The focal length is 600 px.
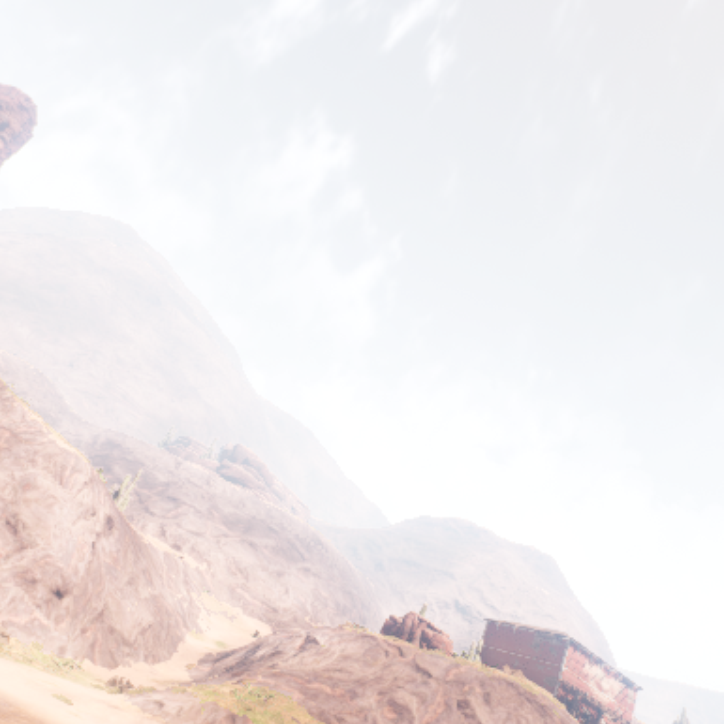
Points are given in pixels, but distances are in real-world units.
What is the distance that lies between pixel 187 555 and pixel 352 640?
97.0 ft

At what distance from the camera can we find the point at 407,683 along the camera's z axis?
28548 millimetres

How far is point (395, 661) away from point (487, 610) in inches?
2073

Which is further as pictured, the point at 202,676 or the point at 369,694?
the point at 202,676

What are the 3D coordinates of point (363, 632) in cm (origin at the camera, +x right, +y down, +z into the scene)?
(10, 1620, 3471)

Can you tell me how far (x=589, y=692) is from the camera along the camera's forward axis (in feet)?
144

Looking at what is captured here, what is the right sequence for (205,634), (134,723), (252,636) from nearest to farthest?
(134,723)
(205,634)
(252,636)

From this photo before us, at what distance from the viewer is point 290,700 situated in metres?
26.0

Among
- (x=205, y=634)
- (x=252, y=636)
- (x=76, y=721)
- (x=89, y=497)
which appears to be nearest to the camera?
(x=76, y=721)

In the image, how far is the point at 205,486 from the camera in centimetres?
6846

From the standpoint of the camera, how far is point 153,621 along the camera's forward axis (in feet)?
114

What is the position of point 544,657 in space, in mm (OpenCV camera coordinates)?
(13716, 22423, 43995)

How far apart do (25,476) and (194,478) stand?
37935 mm

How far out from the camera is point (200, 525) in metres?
62.9

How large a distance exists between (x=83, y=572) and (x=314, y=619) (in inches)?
1333

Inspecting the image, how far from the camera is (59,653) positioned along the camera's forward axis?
1070 inches

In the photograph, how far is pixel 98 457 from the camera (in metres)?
68.2

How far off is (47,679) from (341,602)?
47.2 meters

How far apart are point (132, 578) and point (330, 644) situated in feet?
42.0

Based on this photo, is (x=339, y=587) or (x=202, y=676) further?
(x=339, y=587)

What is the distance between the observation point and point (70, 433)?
72.8 meters

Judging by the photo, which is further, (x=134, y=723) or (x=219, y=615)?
(x=219, y=615)

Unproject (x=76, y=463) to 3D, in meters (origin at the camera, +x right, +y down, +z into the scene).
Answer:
(-16.94, 6.20, 35.37)
